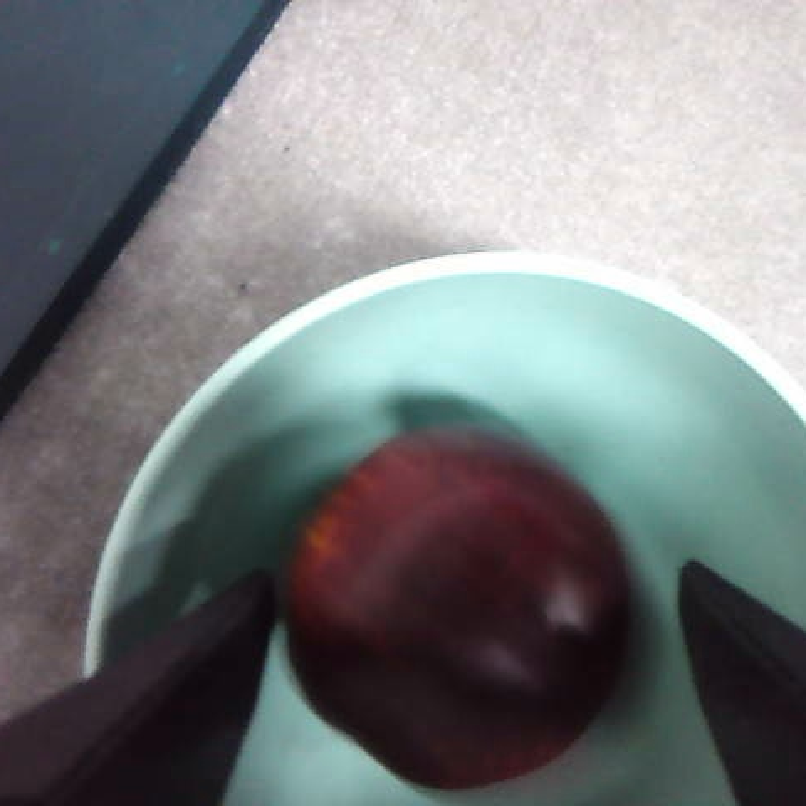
(1) Roughly how far is the plum at (459, 632) from the pale green bowl at (484, 271) in the actual scene? Roughly is fine. Use a full sentence.
Solution: The real-world distance between the plum at (459, 632) and the pale green bowl at (484, 271) is approximately 2 inches.
(2) Not the length, the width: how wide is the plum at (459, 632)? Roughly is fine. Tell me briefly.
Solution: The plum at (459, 632) is approximately 2 inches in width.
(3) Find the depth of the pale green bowl at (484, 271). Roughly is fine. Use a full sentence.
Solution: The range from the camera to the pale green bowl at (484, 271) is 5 inches.
(4) Give me the depth of the plum at (459, 632). Roughly is fine. Use a full sentence.
Solution: The plum at (459, 632) has a depth from the camera of 4 inches.
